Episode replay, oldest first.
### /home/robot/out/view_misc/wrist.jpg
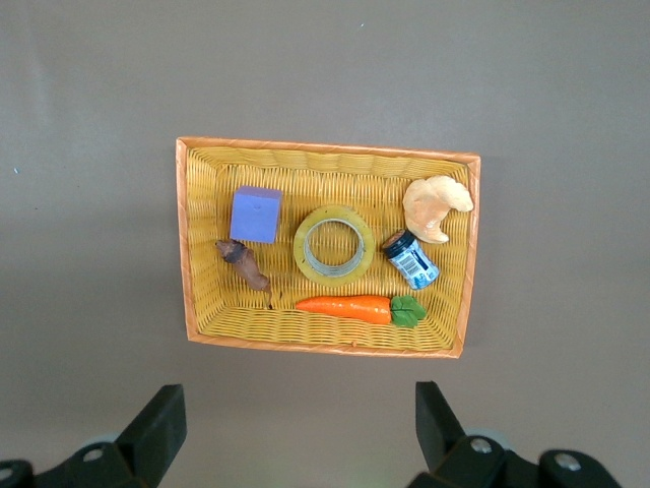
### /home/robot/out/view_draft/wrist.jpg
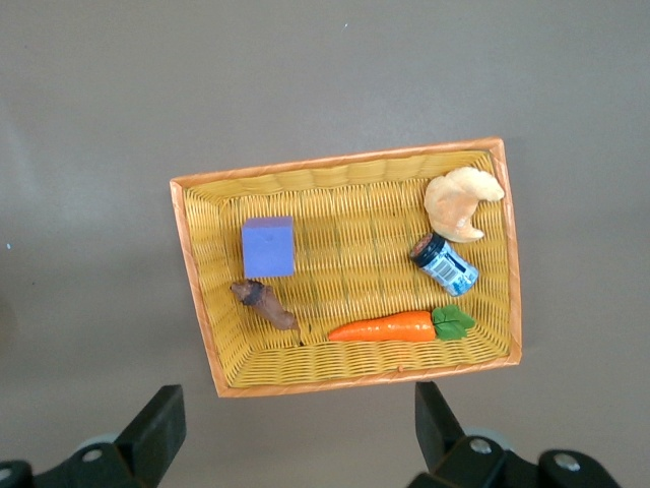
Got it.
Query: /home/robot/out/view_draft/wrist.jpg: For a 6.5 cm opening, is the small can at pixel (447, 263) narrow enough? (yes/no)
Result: Yes.
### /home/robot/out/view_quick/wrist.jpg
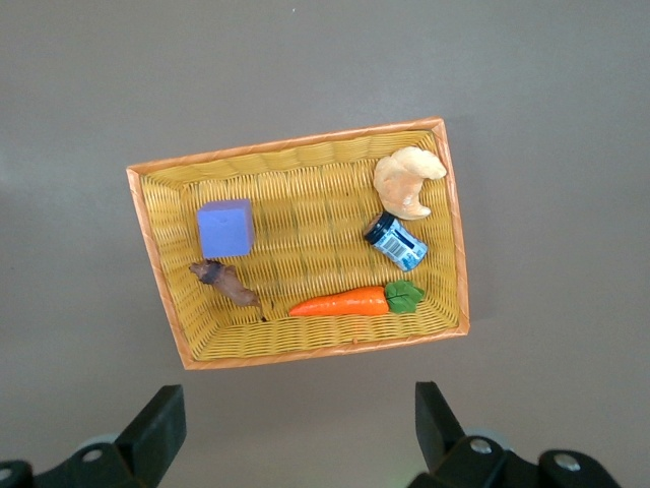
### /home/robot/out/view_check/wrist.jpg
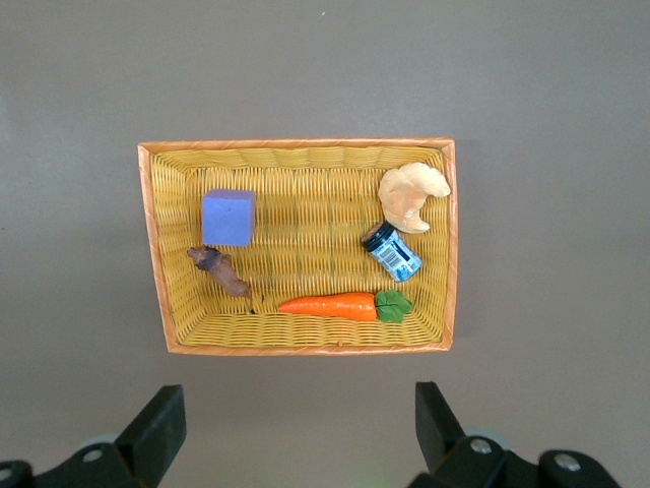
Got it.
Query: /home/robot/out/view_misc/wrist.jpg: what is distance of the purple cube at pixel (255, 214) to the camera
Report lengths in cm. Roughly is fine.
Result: About 52 cm.
